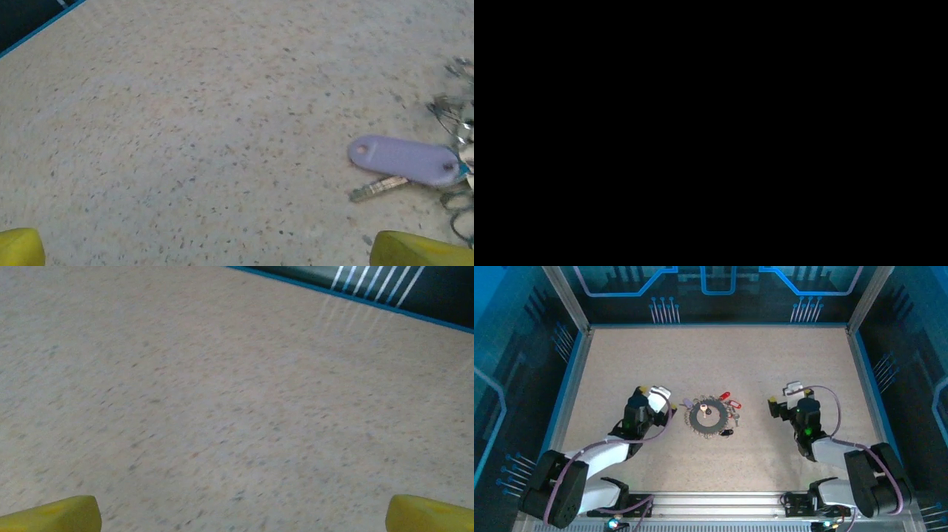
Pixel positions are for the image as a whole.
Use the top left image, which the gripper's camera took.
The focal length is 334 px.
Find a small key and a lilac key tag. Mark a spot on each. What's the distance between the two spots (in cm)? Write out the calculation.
Small key: at (378, 186), depth ~ 17.0 cm
Lilac key tag: at (405, 159), depth ~ 16.9 cm
Offset across the image ~ 2.0 cm
Depth offset = 17.0 - 16.9 = 0.1 cm
Distance = sqrt(offset across the image**2 + depth offset**2) = sqrt(2.0**2 + 0.1**2) = 2.0 cm
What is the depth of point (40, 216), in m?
0.253
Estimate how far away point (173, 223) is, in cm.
20.5
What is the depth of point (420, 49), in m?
0.202
